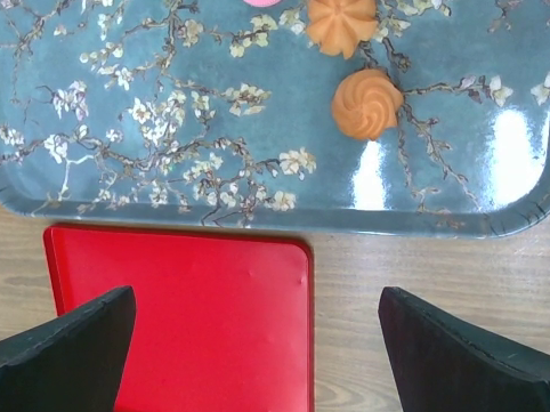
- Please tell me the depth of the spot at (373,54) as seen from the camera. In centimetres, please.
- The range from the camera to the spot at (373,54) is 27cm.
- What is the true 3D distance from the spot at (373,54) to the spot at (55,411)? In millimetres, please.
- Straight-line distance, the spot at (373,54) to the spot at (55,411): 250mm.
